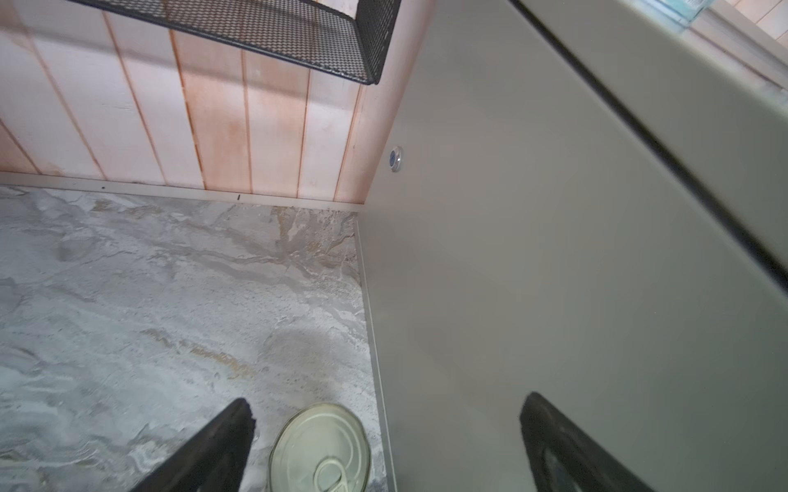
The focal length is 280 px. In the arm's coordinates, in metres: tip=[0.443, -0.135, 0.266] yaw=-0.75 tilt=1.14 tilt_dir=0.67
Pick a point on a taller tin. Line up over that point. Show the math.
Taller tin: pixel (319, 451)
Going straight down, the gripper lands at: (323, 450)
Error right in the picture ~ -0.002 m
Error up in the picture ~ -0.001 m
Picture right, in the arm's axes = (cos(yaw), sin(yaw)) = (cos(-0.75), sin(-0.75)) = (0.732, -0.682)
Picture up, in the arm's axes = (-sin(yaw), cos(yaw)) = (0.682, 0.732)
Move = error right * picture right + error up * picture up = -0.002 * (0.732, -0.682) + (-0.001) * (0.682, 0.732) = (-0.002, 0.001) m
Target = tip + move = (0.443, -0.135) + (-0.002, 0.001) = (0.441, -0.134) m
Distance to move = sqrt((-0.002)**2 + 0.001**2) = 0.002 m
Lined up to begin with (within 0.02 m)? 0.002 < 0.02, so yes
